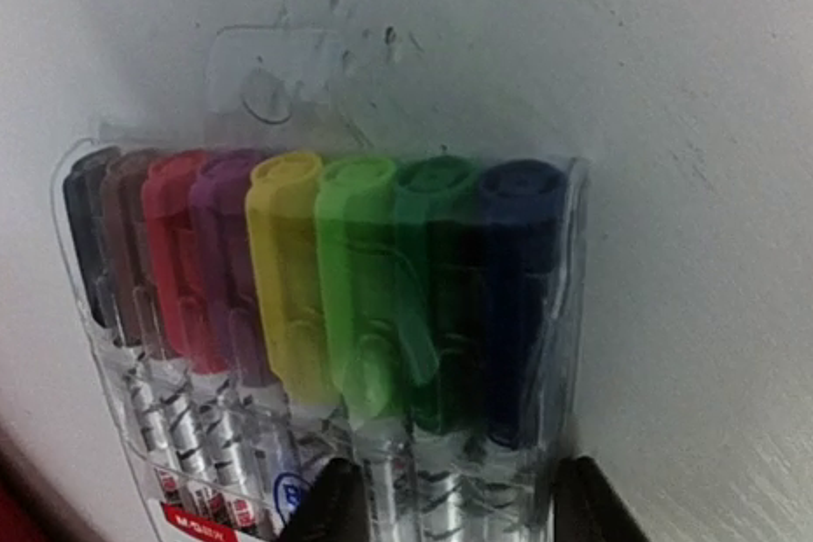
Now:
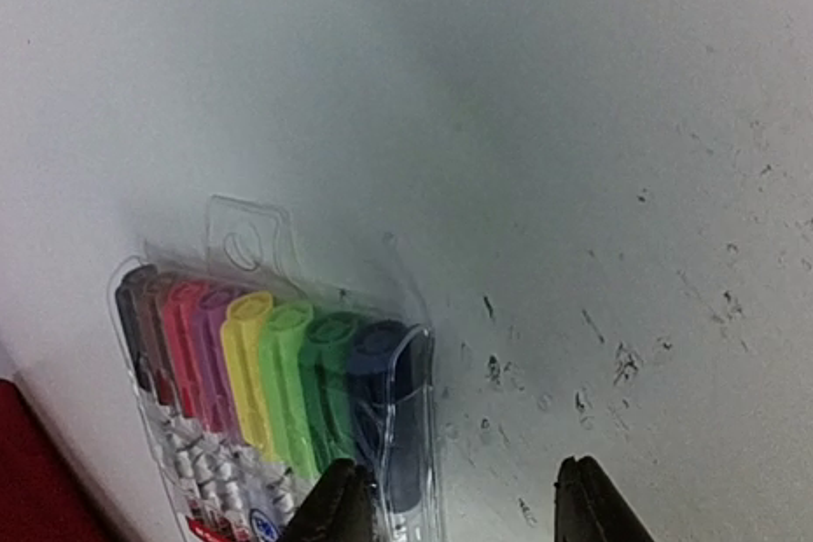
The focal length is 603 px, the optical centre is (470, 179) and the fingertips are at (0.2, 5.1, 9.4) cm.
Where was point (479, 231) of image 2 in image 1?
out of view
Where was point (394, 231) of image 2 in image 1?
out of view
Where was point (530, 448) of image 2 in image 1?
[451, 53]
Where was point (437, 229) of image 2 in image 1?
out of view
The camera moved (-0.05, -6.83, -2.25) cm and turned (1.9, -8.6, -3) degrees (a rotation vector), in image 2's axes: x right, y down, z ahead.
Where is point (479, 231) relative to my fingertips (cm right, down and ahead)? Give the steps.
Same point in image 1: out of view, so can't triangulate
Depth ≈ 10.7 cm
Right of the camera = (x - centre x) × depth / focal length = (479 - 470) × 10.7 / 603 = 0.2 cm
Down from the camera = (y - centre y) × depth / focal length = (231 - 179) × 10.7 / 603 = 0.9 cm
From the fingertips = (right, down, depth) - fingertips = (0.2, 0.9, 10.7) - (0.2, 5.1, 9.4) = (0.0, -4.2, 1.3) cm
Is that point where the fingertips would close? no
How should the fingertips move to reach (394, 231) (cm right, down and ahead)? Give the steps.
Same point in image 1: out of view, so can't triangulate
Depth ≈ 11.6 cm
Right of the camera = (x - centre x) × depth / focal length = (394 - 470) × 11.6 / 603 = -1.5 cm
Down from the camera = (y - centre y) × depth / focal length = (231 - 179) × 11.6 / 603 = 1.0 cm
From the fingertips = (right, down, depth) - fingertips = (-1.5, 1.0, 11.6) - (0.2, 5.1, 9.4) = (-1.7, -4.1, 2.2) cm
Is that point where the fingertips would close? no
